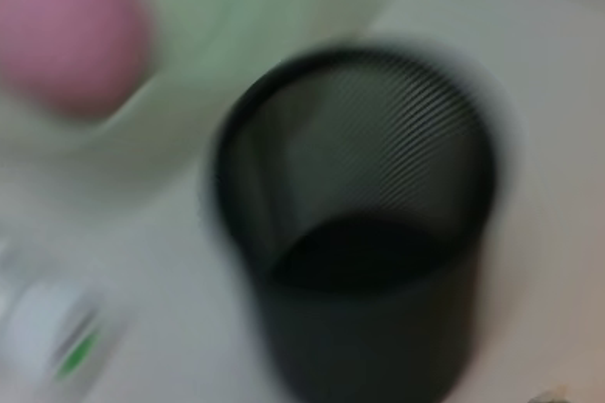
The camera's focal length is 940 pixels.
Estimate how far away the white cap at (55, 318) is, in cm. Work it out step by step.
Actual span ≈ 3.4 cm
Edges: (34, 383), (68, 283)
Apparent span = √((68 − 34)² + (383 − 283)²) = 106 px
Distance from the camera = focal length × actual span / apparent span = 940 × 3.4 / 106 = 30.2 cm
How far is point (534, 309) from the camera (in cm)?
34.0
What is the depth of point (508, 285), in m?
0.346
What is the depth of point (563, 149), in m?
0.377
